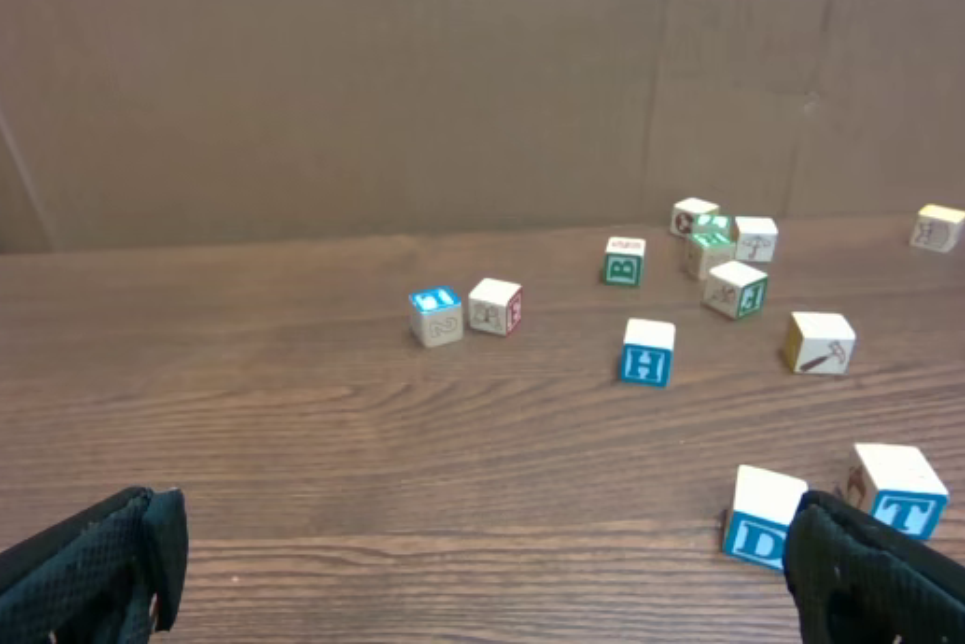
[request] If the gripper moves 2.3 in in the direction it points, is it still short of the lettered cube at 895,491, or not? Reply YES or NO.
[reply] YES.
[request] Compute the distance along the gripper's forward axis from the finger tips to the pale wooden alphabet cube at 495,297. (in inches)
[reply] The approach-axis offset between the TCP and the pale wooden alphabet cube at 495,297 is 12.9 in.
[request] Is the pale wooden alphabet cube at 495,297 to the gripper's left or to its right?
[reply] Measured against the claw, the pale wooden alphabet cube at 495,297 lies right.
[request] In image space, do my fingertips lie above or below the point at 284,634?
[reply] In the photo, the fingertips are above the point at 284,634.
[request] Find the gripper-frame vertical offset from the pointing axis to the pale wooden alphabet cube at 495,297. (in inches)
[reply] The gripper's vertical error to the pale wooden alphabet cube at 495,297, expressed in its own frame, is 4.5 in down.
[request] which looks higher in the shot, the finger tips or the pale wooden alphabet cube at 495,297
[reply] The pale wooden alphabet cube at 495,297 is higher in the shot.
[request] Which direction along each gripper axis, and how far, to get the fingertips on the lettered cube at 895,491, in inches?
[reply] In the end effector's frame, the offset from the fingertips to the lettered cube at 895,491 is 7.6 in to the right, 4.7 in down and 5.3 in forward.
